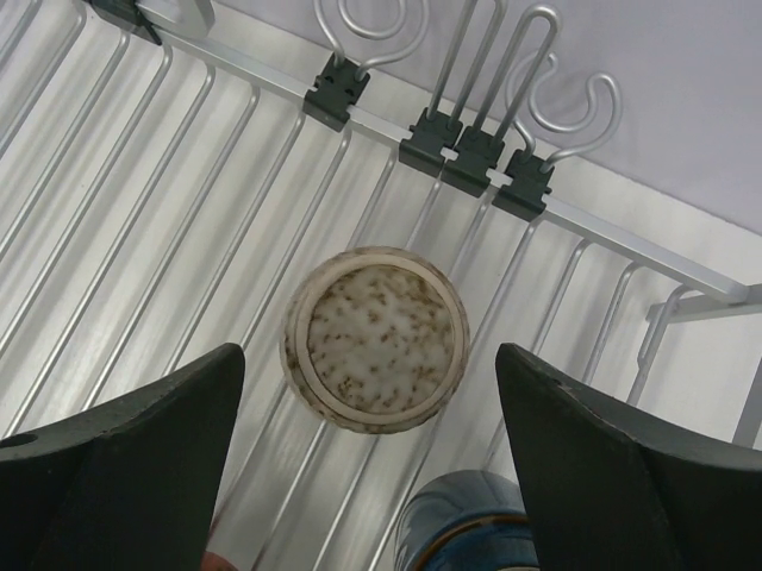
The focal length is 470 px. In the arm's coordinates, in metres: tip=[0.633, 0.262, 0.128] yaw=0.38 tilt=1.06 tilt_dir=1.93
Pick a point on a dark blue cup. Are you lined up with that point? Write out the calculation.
Dark blue cup: pixel (470, 524)
Spot straight below the gripper: (368, 355)
Error right in the picture ≈ 0.030 m
Error up in the picture ≈ -0.050 m
Picture right, in the arm's axes = (cos(yaw), sin(yaw)) = (cos(0.38), sin(0.38)) = (0.929, 0.371)
Picture up, in the arm's axes = (-sin(yaw), cos(yaw)) = (-0.371, 0.929)
Move = error right × picture right + error up × picture up = 0.030 × (0.929, 0.371) + (-0.050) × (-0.371, 0.929) = (0.046, -0.035) m
Target = tip + move = (0.633, 0.262) + (0.046, -0.035) = (0.679, 0.227) m
Length of the move = √(0.046² + (-0.035)²) = 0.058 m
Lined up (within 0.02 m)? 0.058 ≥ 0.02, so no
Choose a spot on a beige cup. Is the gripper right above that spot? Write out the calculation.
Beige cup: pixel (372, 339)
Spot straight below the gripper: (368, 355)
Error right in the picture ≈ 0.001 m
Error up in the picture ≈ 0.006 m
Picture right, in the arm's axes = (cos(yaw), sin(yaw)) = (cos(0.38), sin(0.38)) = (0.929, 0.371)
Picture up, in the arm's axes = (-sin(yaw), cos(yaw)) = (-0.371, 0.929)
Move = error right × picture right + error up × picture up = 0.001 × (0.929, 0.371) + 0.006 × (-0.371, 0.929) = (-0.001, 0.006) m
Target = tip + move = (0.633, 0.262) + (-0.001, 0.006) = (0.632, 0.268) m
Length of the move = √((-0.001)² + 0.006²) = 0.006 m
Lined up (within 0.02 m)? 0.006 < 0.02, so yes
